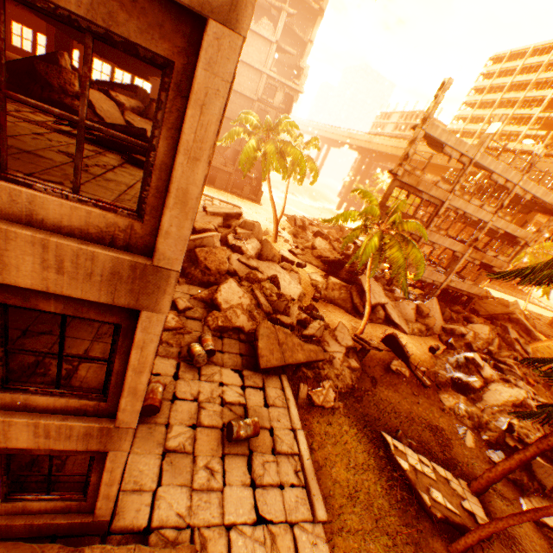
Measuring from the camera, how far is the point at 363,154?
7544 cm

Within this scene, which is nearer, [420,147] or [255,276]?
[255,276]

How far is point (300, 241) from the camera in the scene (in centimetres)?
2956

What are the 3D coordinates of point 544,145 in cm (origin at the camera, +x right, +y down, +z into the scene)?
(1962, -957, 2022)

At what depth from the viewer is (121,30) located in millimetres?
2271

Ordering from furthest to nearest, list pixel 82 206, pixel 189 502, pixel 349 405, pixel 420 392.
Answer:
pixel 420 392, pixel 349 405, pixel 189 502, pixel 82 206

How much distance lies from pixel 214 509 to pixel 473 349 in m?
22.0

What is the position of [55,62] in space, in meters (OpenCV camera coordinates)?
(-6.36, -6.16, 7.97)

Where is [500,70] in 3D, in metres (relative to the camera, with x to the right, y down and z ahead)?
(46.93, -43.13, 57.88)

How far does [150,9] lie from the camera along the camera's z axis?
224 centimetres

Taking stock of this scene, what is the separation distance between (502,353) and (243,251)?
21.3 m

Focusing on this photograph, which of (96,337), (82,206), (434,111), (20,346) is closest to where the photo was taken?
(82,206)

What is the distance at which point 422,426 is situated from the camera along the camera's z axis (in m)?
13.5

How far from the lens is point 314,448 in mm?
9117

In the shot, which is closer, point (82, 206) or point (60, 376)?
point (82, 206)

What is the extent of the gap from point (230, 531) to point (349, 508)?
377 centimetres

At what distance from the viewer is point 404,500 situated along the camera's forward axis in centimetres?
962

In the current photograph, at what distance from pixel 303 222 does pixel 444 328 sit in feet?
71.6

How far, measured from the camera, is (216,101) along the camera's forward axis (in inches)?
99.2

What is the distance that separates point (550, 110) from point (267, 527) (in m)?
78.3

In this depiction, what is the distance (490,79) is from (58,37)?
7968 centimetres

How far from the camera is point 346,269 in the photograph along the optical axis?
889 inches

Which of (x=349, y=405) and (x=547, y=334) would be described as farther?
(x=547, y=334)
